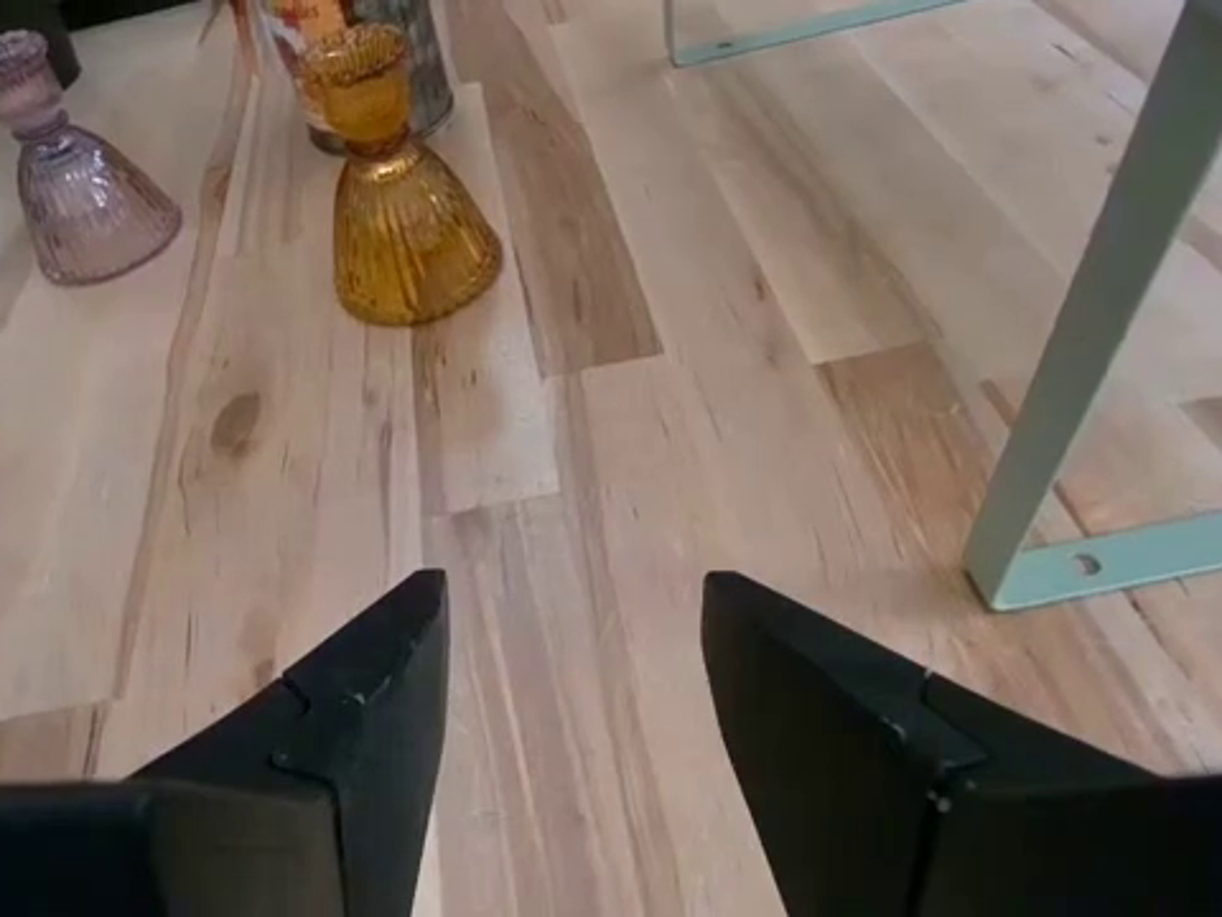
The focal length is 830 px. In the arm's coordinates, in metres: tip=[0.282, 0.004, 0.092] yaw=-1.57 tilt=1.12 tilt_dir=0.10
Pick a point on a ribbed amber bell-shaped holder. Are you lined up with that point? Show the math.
Ribbed amber bell-shaped holder: at (413, 238)
Where the gripper would land, going straight down: (657, 861)
Error right in the image ≈ -0.063 m
Error up in the image ≈ 0.208 m
Image right, in the arm's axes = (cos(yaw), sin(yaw)) = (cos(-1.57), sin(-1.57)) = (0.001, -1.000)
Image up, in the arm's axes = (-sin(yaw), cos(yaw)) = (1.000, 0.001)
Move = error right * image right + error up * image up = -0.063 * (0.001, -1.000) + 0.208 * (1.000, 0.001) = (0.208, 0.063) m
Target = tip + move = (0.282, 0.004) + (0.208, 0.063) = (0.490, 0.067) m
Distance to move = sqrt(0.208^2 + 0.063^2) = 0.217 m
Lined up (within 0.02 m)? 0.217 >= 0.02, so no
